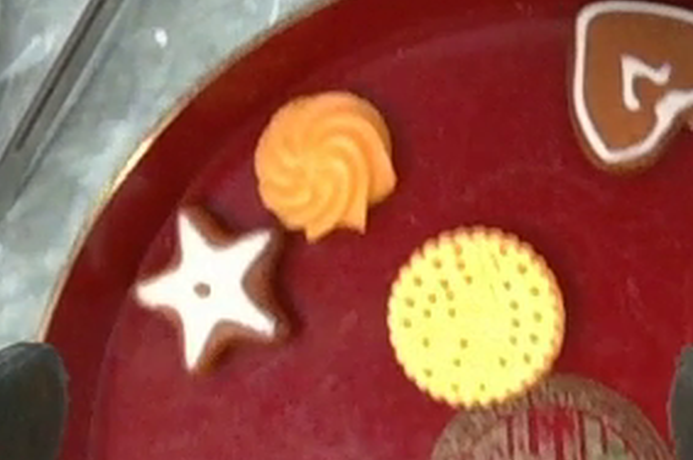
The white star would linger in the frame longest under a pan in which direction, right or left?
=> Left.
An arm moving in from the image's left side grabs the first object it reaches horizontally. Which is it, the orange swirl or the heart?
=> The orange swirl.
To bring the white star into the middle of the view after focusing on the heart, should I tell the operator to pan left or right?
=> Left.
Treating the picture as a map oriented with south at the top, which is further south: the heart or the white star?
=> The heart.
